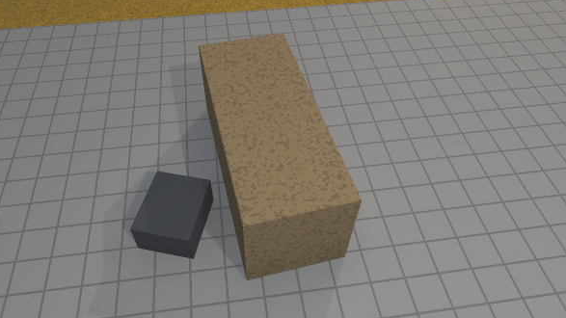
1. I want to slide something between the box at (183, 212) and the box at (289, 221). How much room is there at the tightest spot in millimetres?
13
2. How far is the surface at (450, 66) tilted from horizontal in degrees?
0
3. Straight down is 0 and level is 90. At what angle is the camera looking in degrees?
39
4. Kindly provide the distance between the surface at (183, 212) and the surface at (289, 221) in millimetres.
104
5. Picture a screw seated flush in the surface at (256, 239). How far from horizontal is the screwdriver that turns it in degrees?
0
